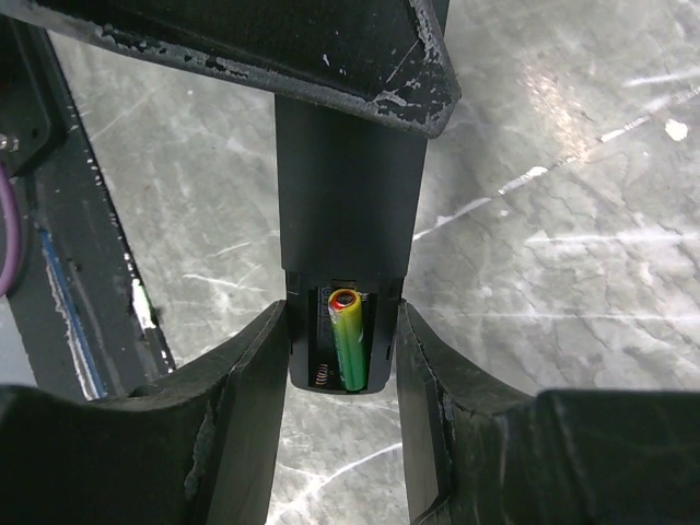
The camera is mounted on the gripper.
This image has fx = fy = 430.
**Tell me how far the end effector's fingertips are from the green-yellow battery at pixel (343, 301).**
1.6 cm

